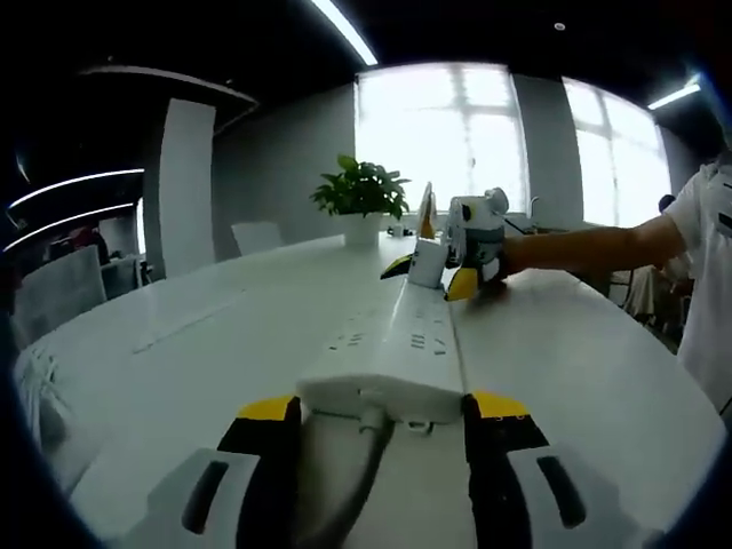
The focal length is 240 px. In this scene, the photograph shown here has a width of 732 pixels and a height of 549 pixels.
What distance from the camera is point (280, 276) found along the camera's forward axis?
0.468 meters

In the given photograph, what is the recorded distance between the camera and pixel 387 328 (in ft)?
0.504

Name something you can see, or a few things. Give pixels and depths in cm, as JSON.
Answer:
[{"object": "desk", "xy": [205, 343], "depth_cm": 19.7}, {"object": "power strip", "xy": [402, 350], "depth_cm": 12.7}]

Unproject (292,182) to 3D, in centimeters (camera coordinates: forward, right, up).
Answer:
(255.2, -97.3, 119.8)

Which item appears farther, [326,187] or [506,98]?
[506,98]

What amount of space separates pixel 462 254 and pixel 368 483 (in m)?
0.302

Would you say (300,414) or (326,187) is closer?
(300,414)

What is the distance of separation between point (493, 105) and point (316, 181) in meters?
2.169

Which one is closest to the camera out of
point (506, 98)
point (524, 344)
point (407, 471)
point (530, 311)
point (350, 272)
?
point (407, 471)

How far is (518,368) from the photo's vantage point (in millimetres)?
150

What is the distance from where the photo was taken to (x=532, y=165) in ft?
6.175

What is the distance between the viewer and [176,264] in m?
1.981

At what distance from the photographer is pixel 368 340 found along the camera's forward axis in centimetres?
13.8

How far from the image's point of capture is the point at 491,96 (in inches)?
70.57

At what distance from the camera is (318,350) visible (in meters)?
0.195

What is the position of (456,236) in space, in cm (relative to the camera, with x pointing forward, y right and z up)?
(32.5, 11.6, 6.8)

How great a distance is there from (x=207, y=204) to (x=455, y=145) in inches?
113.33

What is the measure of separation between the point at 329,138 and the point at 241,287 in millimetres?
2519
